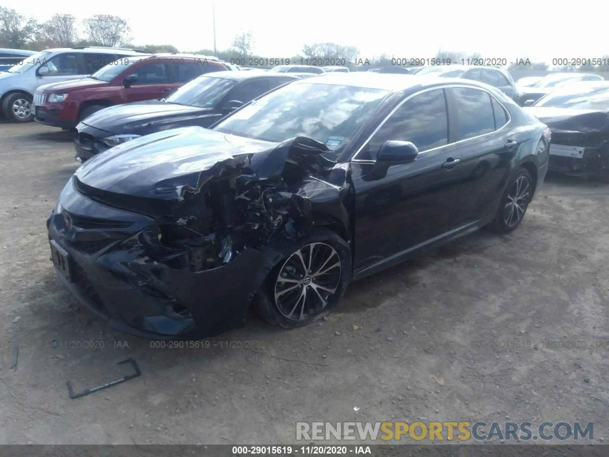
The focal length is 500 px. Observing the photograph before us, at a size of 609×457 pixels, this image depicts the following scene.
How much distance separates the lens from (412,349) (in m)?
3.51

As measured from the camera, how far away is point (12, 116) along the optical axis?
12805mm

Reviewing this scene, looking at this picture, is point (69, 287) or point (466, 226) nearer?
point (69, 287)

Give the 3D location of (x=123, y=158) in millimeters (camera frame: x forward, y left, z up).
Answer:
(3590, 1291, 500)

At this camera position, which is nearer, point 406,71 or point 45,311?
point 45,311

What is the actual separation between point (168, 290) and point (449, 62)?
2358cm

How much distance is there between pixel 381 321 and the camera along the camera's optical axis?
3.83 m

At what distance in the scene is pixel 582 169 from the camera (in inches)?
303

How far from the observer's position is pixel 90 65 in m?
12.5

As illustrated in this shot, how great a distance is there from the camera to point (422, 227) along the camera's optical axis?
168 inches

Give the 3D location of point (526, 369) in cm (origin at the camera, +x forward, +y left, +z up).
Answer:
(336, -148, -94)

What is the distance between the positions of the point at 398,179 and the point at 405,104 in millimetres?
654

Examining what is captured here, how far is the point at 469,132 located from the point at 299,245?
7.20 feet

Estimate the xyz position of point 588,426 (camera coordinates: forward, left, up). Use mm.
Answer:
(2893, -1635, -1137)

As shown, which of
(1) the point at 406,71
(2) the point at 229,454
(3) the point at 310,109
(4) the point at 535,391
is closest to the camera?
(2) the point at 229,454

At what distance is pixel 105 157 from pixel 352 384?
2.39 m

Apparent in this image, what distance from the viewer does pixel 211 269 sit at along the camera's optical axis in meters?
2.97

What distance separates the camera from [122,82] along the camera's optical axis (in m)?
10.0

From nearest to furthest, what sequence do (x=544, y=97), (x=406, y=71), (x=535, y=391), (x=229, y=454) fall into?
(x=229, y=454)
(x=535, y=391)
(x=544, y=97)
(x=406, y=71)

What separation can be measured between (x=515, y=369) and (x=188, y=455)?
7.09ft

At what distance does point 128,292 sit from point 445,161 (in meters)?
2.74

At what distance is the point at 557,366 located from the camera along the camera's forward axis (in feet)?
11.2
